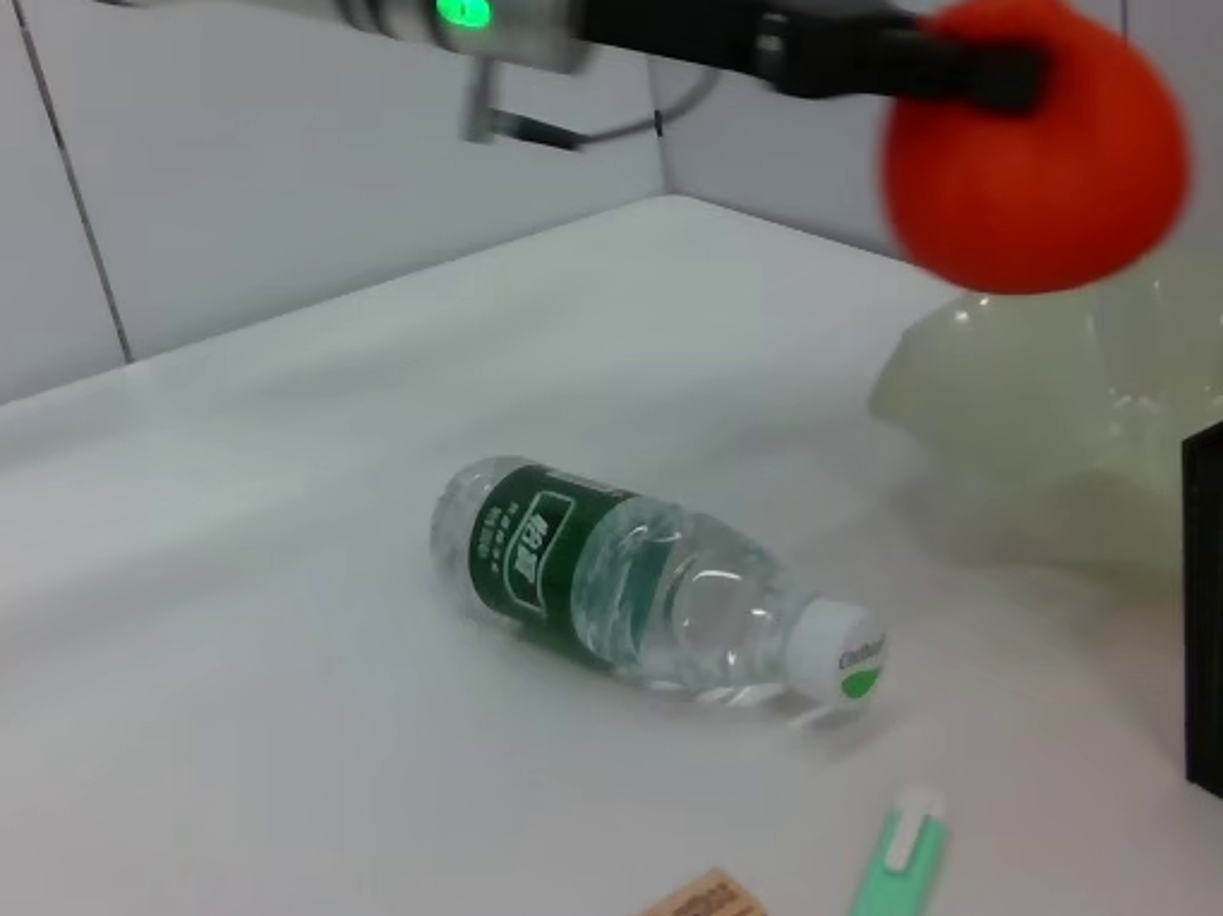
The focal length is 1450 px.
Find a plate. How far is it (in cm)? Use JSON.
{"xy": [1044, 440], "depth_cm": 60.5}
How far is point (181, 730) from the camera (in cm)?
54.0
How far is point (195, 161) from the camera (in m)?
0.91
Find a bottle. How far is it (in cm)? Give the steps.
Pixel: (651, 591)
Opposite edges: (623, 679), (691, 510)
Size in the image = √((691 - 623)² + (679 - 510)²) = 182 px
Real size ≈ 6.4 cm
Depth = focal length × real size / size in the image = 1450 × 6.4 / 182 = 51.0 cm
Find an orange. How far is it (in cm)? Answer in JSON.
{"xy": [1034, 161], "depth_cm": 43.4}
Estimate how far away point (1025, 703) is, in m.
0.47
